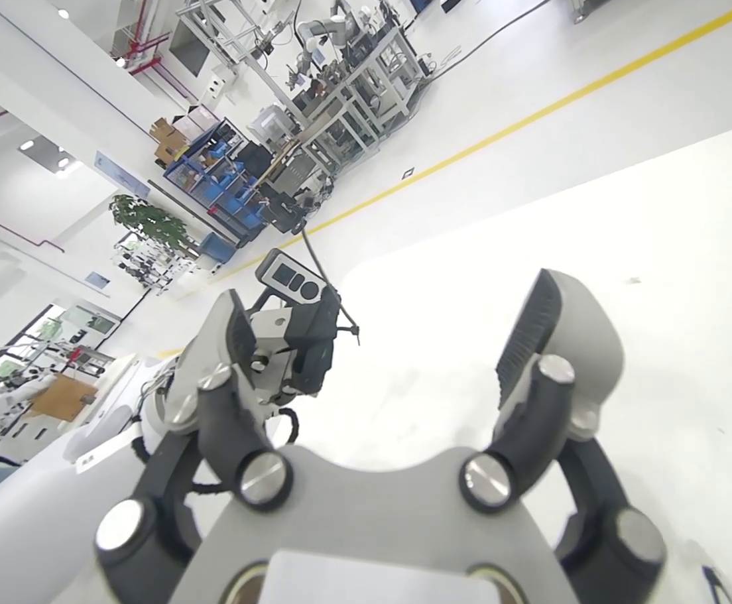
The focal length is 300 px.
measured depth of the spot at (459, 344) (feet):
1.3
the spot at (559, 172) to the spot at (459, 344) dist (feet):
4.9
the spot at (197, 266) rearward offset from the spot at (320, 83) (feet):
6.5
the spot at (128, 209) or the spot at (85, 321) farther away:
spot at (85, 321)
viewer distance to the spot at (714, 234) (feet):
0.8
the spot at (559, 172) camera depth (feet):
4.6
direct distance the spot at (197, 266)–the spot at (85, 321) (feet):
8.1
